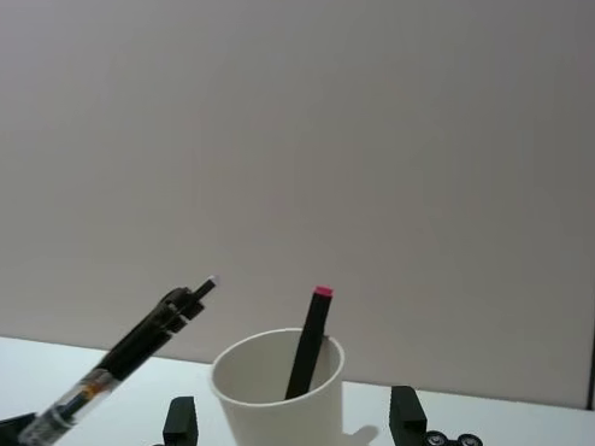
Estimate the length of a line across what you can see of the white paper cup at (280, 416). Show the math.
Physical size ≈ 7.1 cm
Opposite edges: (227, 416), (341, 416)
Size in pixels = 341 − 227 = 114 px
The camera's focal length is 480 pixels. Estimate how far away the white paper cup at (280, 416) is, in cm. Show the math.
Distance = focal length × physical size / size in pixels = 480 × 7.1 / 114 = 29.9 cm
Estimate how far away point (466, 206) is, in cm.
34.8
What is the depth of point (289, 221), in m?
0.416
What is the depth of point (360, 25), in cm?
32.3
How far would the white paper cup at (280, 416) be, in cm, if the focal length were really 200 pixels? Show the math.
Distance = focal length × physical size / size in pixels = 200 × 7.1 / 114 = 12.5 cm
